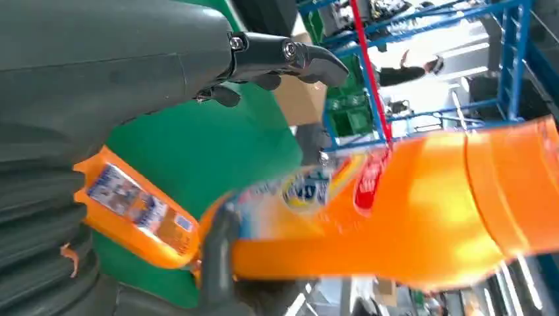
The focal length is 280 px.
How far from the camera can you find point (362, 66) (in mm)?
2643

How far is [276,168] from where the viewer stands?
2.728ft

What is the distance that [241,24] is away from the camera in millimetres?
792

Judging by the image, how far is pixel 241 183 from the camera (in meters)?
0.657

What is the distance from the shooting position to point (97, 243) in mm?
352

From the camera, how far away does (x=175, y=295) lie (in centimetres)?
44.3
